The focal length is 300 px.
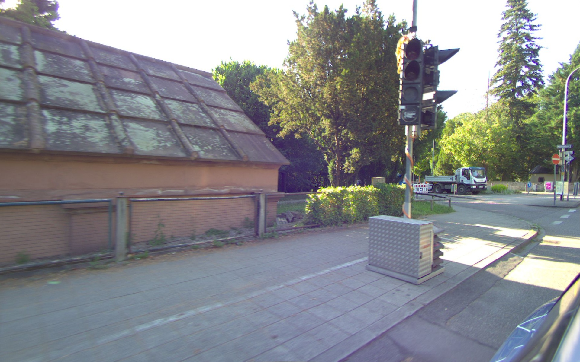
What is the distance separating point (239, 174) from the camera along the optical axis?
7378 millimetres

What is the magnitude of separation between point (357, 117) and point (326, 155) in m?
2.70

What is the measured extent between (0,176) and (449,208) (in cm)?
1465

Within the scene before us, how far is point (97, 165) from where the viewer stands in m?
5.30

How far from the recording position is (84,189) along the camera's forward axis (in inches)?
204

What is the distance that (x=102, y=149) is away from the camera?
5.17 m

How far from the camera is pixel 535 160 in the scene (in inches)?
2108

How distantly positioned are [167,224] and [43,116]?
2.84 metres

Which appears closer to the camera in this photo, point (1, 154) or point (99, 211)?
point (1, 154)

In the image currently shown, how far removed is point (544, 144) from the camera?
1552 inches

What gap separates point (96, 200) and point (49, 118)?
5.21 feet

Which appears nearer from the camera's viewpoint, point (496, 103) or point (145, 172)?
point (145, 172)

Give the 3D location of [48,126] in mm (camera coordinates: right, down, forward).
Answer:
(-3979, -817, 5014)

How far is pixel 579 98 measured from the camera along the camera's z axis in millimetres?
37818

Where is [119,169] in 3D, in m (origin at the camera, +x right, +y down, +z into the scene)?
(-3.08, -0.15, 5.54)

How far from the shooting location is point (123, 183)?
18.4ft

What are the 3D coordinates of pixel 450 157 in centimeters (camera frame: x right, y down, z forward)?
(2843, -338, 5190)

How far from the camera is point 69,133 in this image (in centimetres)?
513

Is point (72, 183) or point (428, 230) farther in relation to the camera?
point (428, 230)

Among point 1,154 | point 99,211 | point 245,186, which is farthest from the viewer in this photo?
point 245,186

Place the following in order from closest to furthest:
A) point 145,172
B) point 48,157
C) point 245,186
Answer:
point 48,157 → point 145,172 → point 245,186

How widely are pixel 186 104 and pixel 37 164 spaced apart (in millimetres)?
4042

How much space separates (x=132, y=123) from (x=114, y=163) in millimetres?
1161
